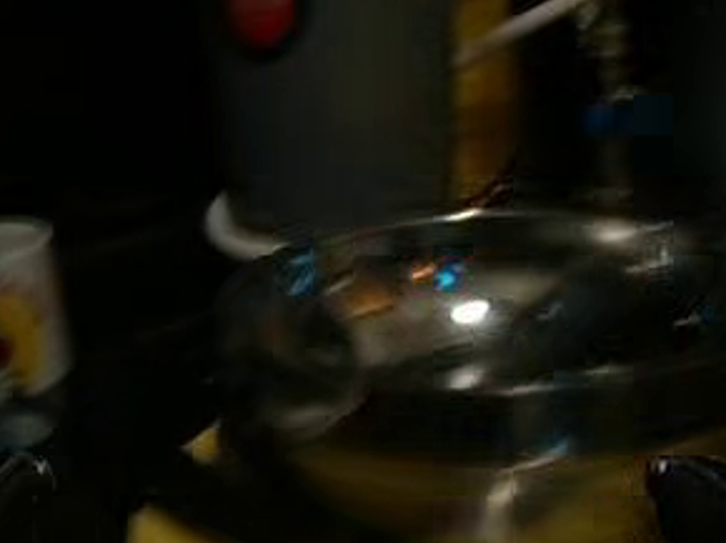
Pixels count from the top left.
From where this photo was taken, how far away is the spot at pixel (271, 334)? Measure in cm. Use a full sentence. The camera is separated from the spot at pixel (271, 334) by 30 cm.
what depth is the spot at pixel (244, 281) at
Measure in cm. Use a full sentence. The estimated depth of the spot at pixel (244, 281) from the camera is 33 cm.
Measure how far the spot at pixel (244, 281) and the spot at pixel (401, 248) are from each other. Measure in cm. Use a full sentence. The 3D distance between the spot at pixel (244, 281) and the spot at pixel (401, 248) comes to 6 cm.
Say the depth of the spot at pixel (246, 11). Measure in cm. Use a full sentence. The distance from the camera to the spot at pixel (246, 11) is 45 cm.
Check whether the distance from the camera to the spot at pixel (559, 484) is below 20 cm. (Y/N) N.
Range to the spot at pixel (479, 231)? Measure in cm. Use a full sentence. Measured from the camera, the spot at pixel (479, 231) is 37 cm away.
